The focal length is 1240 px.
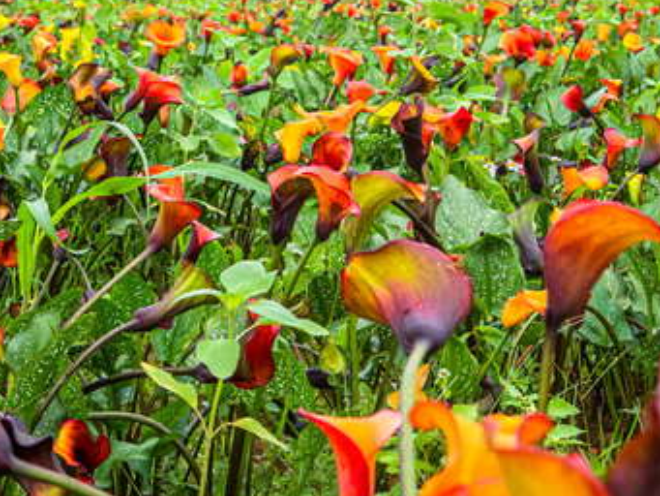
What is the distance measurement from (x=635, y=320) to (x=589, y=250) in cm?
125

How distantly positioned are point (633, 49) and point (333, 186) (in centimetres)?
276

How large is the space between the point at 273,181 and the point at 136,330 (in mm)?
203

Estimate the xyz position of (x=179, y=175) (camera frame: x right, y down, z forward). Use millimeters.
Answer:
(-162, -78, 1352)

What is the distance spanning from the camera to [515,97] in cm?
300

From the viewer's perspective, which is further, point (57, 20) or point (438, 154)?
point (57, 20)

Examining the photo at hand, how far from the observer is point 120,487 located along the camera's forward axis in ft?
5.29

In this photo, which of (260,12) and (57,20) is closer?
(57,20)

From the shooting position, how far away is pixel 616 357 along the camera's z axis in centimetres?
186

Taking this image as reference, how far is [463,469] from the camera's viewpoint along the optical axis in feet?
1.69

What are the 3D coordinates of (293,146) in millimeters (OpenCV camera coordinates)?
(-44, -122, 1502)

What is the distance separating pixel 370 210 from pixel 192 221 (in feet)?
0.85

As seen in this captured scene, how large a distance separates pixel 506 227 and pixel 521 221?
0.48 metres

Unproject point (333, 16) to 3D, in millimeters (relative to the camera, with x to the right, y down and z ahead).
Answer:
(18, -1051, 5641)

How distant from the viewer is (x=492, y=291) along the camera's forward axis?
1.54 metres

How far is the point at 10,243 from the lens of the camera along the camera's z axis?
68.1 inches

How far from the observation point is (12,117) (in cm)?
244

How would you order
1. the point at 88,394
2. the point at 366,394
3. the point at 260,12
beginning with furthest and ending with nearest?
the point at 260,12 > the point at 366,394 > the point at 88,394

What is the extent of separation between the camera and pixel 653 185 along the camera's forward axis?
2253mm

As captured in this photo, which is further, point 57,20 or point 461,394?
point 57,20

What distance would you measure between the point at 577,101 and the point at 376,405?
1.03 meters

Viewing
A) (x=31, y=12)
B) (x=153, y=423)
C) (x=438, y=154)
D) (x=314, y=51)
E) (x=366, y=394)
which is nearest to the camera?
(x=153, y=423)

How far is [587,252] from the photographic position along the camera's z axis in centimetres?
73
